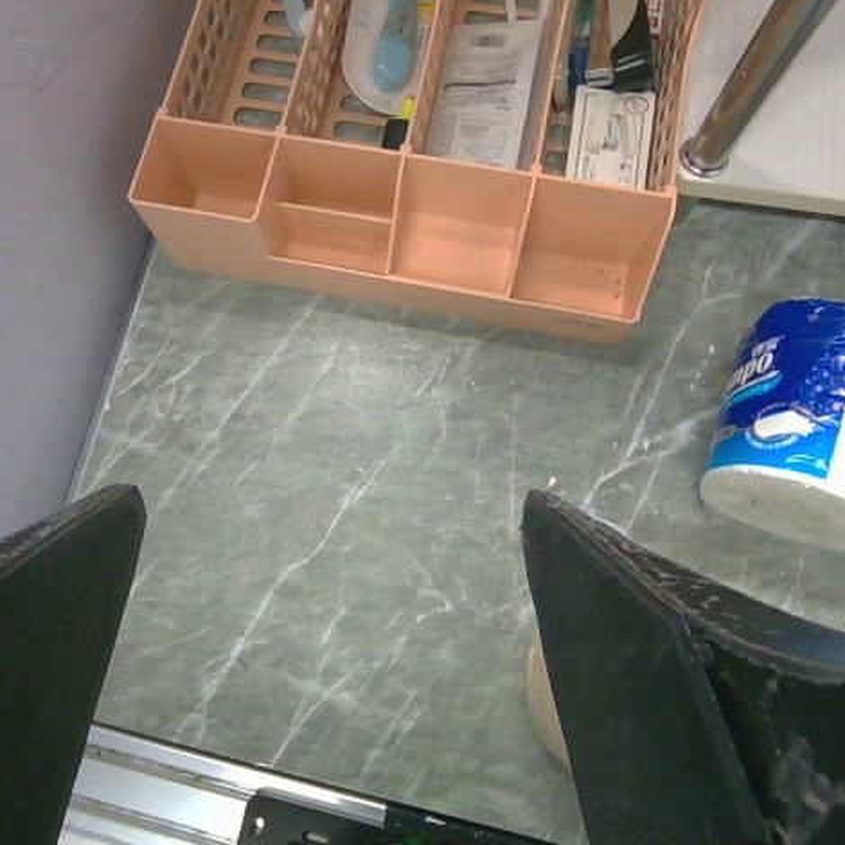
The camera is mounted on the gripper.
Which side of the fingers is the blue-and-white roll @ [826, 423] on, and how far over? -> Something like 235 mm right.
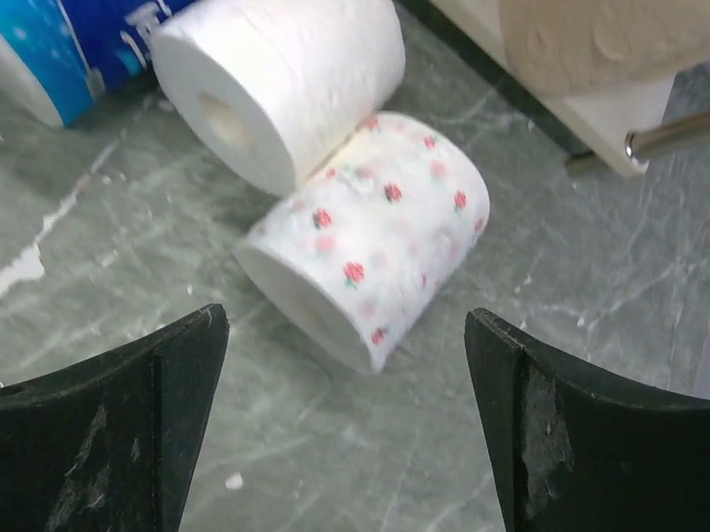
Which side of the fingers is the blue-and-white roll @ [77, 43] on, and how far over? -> Something like 123 mm left.
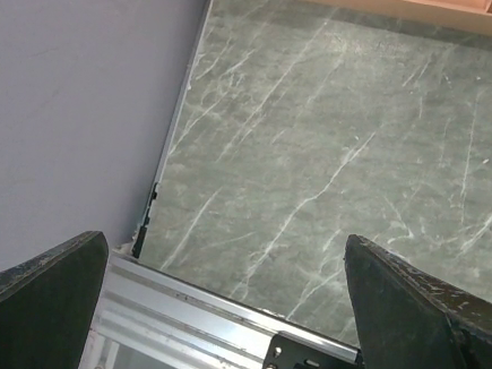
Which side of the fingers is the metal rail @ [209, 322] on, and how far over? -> Something like 36 mm left.
